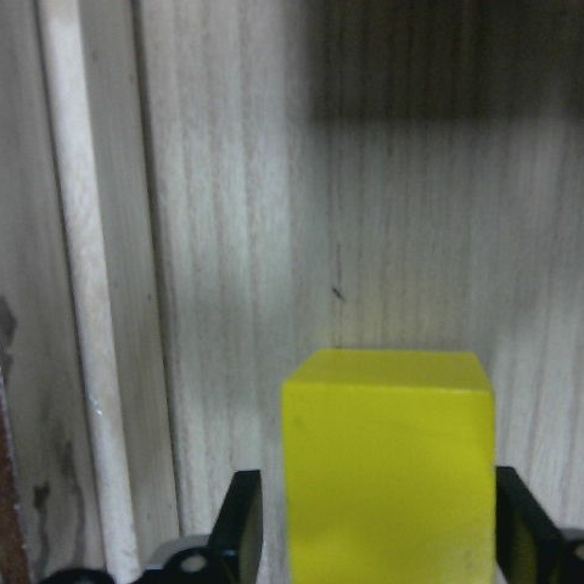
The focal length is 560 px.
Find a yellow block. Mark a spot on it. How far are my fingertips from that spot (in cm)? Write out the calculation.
Where the fingertips would meet: pixel (373, 496), depth ≈ 16.0 cm
Yellow block: pixel (389, 428), depth ≈ 13.7 cm
Ahead = object depth - fingertip depth = 13.7 - 16.0 = -2.3 cm
Right of the fingertips ≈ 0.2 cm
Down from the fingertips ≈ -2.5 cm
Distance = sqrt(ahead^2 + right^2 + down^2) = sqrt((-2.3)^2 + 0.2^2 + (-2.5)^2) = 3.4 cm
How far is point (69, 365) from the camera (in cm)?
13.2
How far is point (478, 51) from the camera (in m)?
0.160
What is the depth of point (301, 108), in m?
0.162
